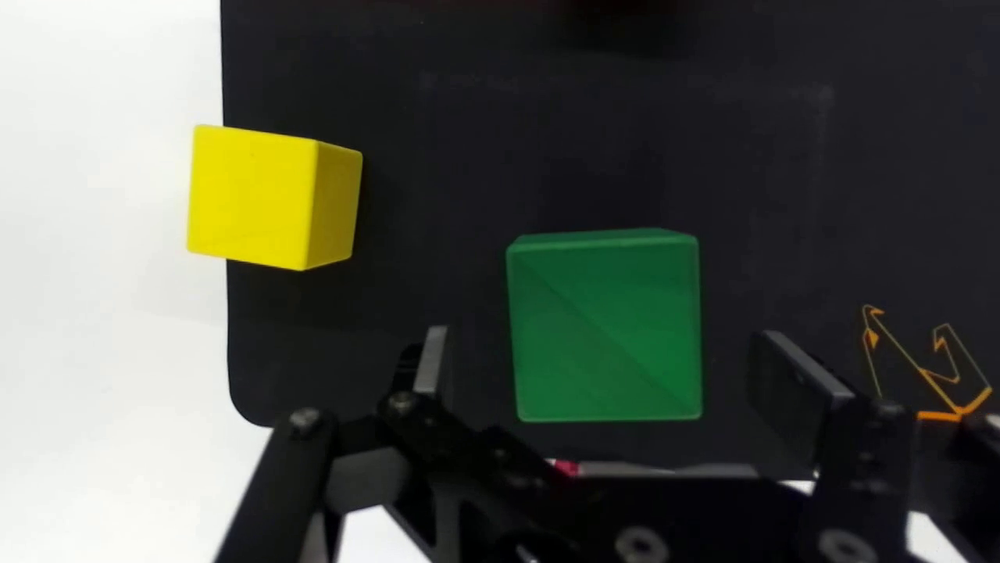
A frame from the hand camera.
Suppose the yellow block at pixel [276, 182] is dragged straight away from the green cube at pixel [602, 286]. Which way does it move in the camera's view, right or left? left
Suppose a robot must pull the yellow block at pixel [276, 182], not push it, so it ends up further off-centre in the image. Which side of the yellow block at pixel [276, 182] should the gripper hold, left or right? left
